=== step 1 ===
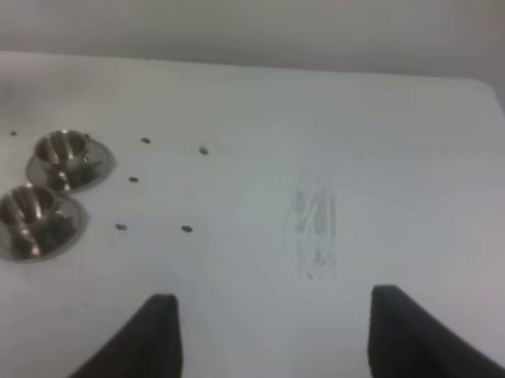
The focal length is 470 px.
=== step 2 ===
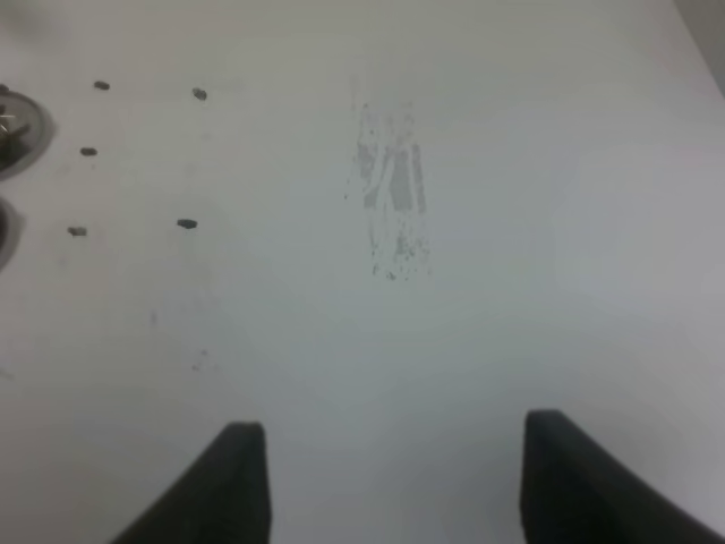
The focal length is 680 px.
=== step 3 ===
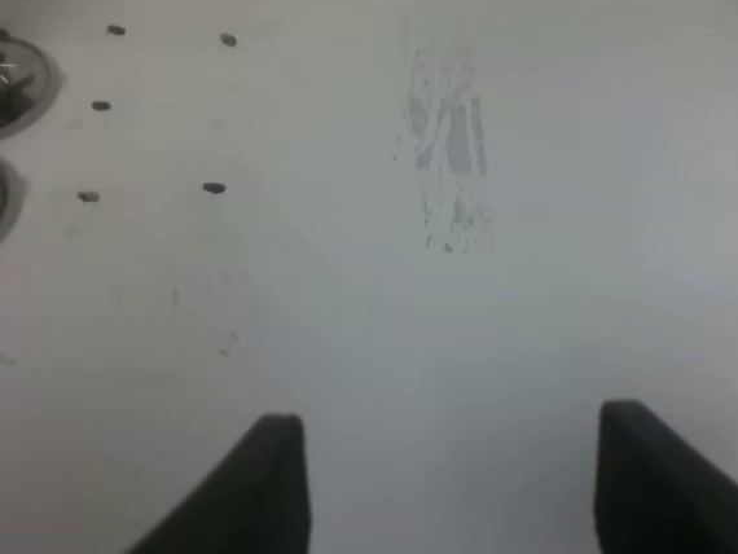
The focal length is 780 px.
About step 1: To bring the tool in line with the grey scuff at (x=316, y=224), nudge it right.
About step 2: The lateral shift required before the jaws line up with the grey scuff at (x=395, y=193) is 2.2 cm to the right.
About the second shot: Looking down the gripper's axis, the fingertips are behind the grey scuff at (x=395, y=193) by 36.7 cm.
